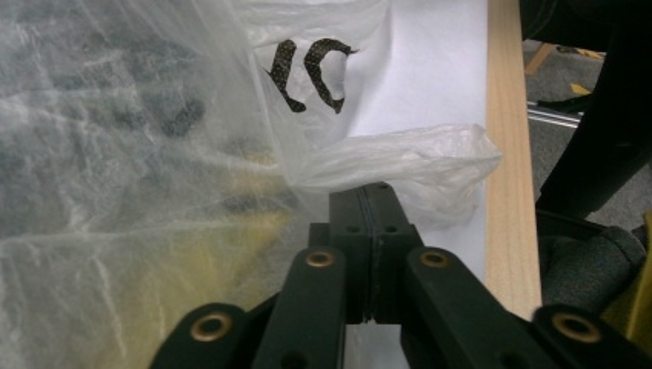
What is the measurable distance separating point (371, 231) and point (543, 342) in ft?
0.13

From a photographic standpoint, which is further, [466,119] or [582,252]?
[582,252]

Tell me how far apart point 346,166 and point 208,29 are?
0.11 meters

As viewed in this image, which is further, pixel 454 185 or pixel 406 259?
pixel 454 185

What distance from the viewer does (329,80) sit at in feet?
0.50

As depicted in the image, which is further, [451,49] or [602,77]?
[602,77]

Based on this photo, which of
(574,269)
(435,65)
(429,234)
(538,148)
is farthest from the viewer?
(538,148)

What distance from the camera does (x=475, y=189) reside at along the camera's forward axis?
127mm

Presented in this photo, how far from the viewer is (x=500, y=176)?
0.15m

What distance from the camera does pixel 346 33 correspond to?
17.2 cm

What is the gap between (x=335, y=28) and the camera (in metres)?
0.18

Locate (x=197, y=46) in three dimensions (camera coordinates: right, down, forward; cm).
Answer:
(-6.4, -6.9, 16.6)

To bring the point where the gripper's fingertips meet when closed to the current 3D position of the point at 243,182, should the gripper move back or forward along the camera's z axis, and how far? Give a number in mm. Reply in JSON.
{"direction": "forward", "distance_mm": 21}

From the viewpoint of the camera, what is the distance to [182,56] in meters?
0.16

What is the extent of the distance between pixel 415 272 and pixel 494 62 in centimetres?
17.4

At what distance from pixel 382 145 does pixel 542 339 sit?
84 mm

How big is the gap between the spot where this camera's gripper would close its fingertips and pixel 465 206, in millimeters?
42

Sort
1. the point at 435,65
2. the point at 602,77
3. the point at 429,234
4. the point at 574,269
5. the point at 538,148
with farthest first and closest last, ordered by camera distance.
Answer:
the point at 538,148 → the point at 602,77 → the point at 574,269 → the point at 435,65 → the point at 429,234

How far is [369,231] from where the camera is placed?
0.263 ft

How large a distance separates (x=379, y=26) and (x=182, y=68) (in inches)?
4.03

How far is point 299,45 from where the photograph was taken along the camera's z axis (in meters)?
0.16

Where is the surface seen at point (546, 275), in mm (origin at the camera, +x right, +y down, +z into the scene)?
(129, 53, 194)

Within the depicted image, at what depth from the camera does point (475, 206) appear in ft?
0.40

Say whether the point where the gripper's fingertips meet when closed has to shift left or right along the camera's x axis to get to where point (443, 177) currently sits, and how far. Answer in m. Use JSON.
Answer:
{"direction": "right", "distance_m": 0.033}

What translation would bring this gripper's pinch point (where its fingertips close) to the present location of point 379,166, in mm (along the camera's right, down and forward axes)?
(9, -14, 4)

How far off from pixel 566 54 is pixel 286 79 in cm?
157.7

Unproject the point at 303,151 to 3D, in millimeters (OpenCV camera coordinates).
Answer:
(-9, -13, 133)
